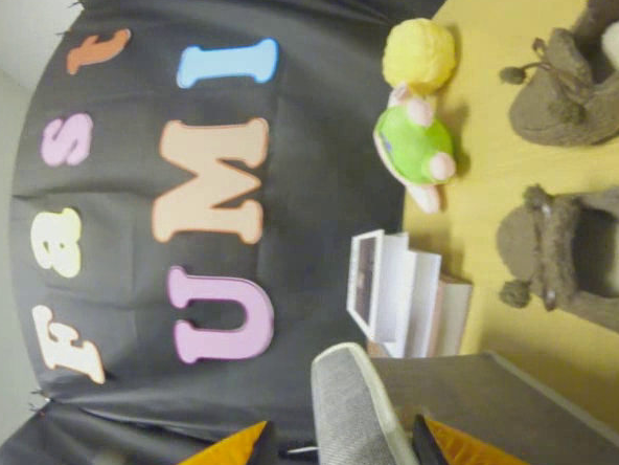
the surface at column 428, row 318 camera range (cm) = 42.9
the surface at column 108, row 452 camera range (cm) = 72.7
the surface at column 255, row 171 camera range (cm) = 90.9
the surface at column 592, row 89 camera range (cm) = 13.5
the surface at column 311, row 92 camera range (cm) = 87.5
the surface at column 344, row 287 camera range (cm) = 93.7
